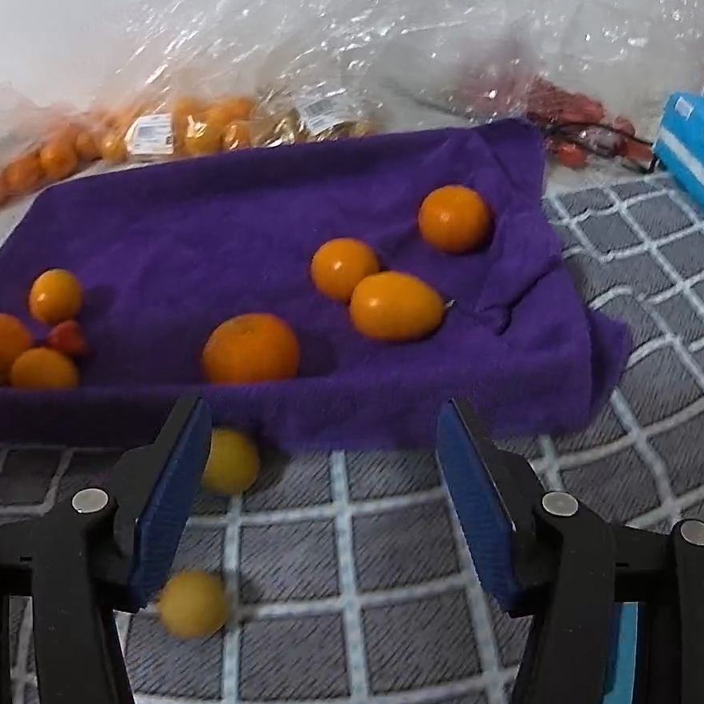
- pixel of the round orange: (454, 217)
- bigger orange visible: YES
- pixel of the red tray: no red tray in view
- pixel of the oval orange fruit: (395, 305)
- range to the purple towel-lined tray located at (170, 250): 31 centimetres
